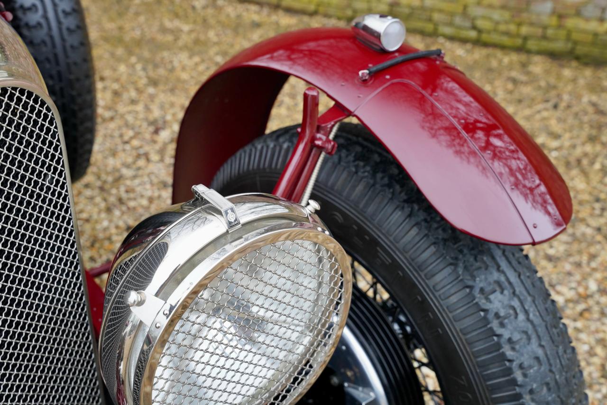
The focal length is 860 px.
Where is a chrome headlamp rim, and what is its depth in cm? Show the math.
Location: (214, 271)
Edge pixels: (137, 361), (339, 246)
Apparent span = sqrt((339 - 137)^2 + (361 - 246)^2) = 232 px
Real span ≈ 25.0 cm
Depth = focal length * real span / apparent span = 860 * 25.0 / 232 = 92.7 cm
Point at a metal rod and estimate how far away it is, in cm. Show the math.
Location: (317, 169)
Edge pixels: (302, 205), (337, 122)
Apparent span = sqrt((337 - 302)^2 + (205 - 122)^2) = 90 px
Real span ≈ 12.1 cm
Depth = focal length * real span / apparent span = 860 * 12.1 / 90 = 115.6 cm
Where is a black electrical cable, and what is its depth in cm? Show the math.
Location: (398, 61)
Edge pixels: (359, 73), (441, 50)
Apparent span = sqrt((441 - 359)^2 + (73 - 50)^2) = 85 px
Real span ≈ 11.8 cm
Depth = focal length * real span / apparent span = 860 * 11.8 / 85 = 119.4 cm
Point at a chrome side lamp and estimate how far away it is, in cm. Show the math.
Location: (379, 32)
Edge pixels: (352, 24), (404, 38)
Apparent span = sqrt((404 - 352)^2 + (38 - 24)^2) = 54 px
Real span ≈ 7.5 cm
Depth = focal length * real span / apparent span = 860 * 7.5 / 54 = 119.4 cm
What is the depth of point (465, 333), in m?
1.12
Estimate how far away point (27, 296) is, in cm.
108.1
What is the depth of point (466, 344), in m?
1.12
